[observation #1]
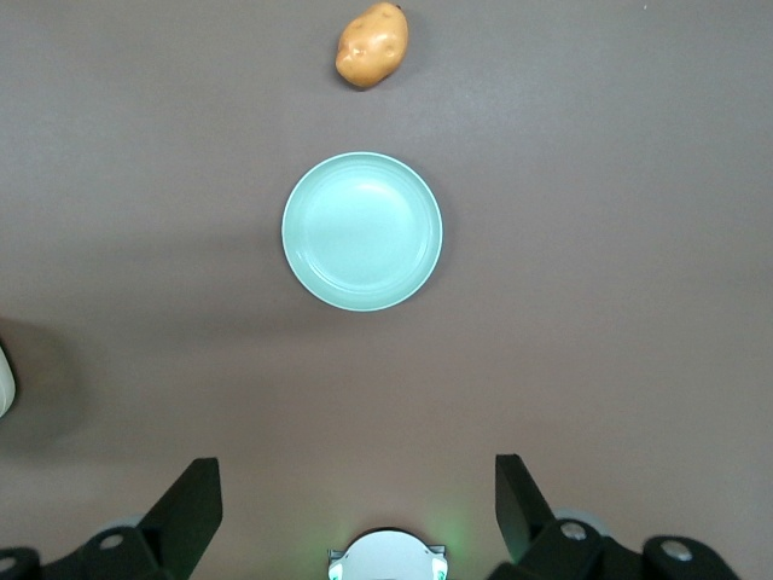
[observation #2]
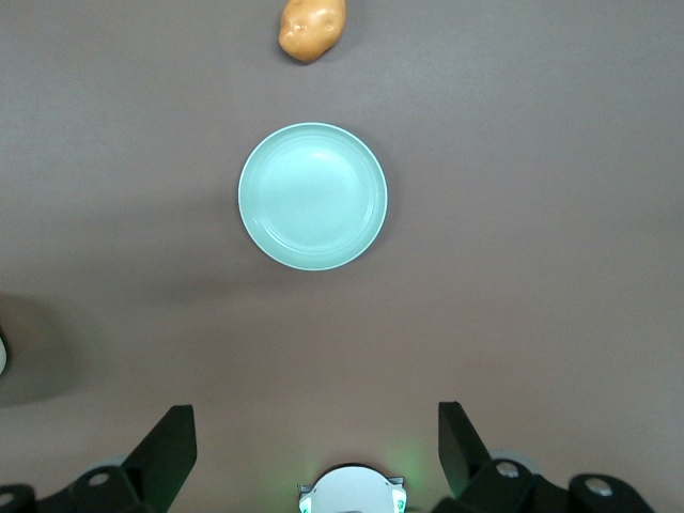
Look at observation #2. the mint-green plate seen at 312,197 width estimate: 0.200 m
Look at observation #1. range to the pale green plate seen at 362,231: 0.589 m
